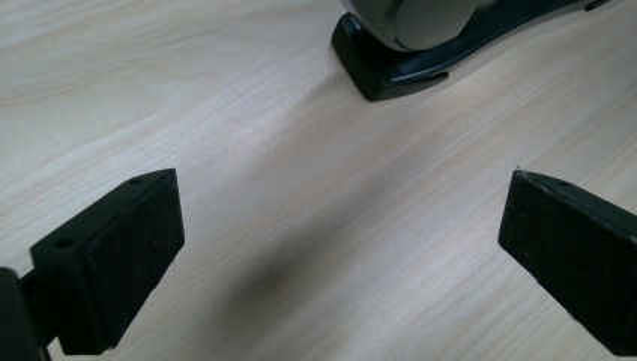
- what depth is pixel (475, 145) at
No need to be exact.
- About 7 in.
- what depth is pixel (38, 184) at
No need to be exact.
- About 5 in.
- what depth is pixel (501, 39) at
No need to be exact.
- About 8 in.
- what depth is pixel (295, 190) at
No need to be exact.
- About 6 in.
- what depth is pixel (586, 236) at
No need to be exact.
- About 3 in.
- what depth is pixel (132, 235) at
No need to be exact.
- About 3 in.
